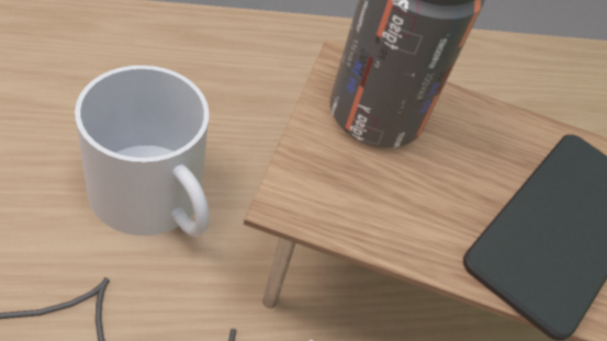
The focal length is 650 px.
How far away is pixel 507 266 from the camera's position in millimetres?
391

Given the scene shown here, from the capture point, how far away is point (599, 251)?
0.41 metres

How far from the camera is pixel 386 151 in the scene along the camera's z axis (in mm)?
442

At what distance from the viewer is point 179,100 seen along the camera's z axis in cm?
51.1

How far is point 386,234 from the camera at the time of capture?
401 millimetres

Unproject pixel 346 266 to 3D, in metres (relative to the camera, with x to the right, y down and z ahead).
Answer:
(0.035, 0.078, 0.529)

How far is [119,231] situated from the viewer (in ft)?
1.69

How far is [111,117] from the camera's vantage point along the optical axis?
0.52 m

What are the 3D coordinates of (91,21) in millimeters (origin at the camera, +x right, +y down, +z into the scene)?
(-205, -145, 647)

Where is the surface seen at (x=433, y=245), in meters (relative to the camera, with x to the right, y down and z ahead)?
(0.080, 0.046, 0.402)

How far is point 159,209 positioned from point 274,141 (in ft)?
0.47

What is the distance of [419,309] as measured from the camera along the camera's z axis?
51.6cm

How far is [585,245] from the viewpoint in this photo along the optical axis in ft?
1.35
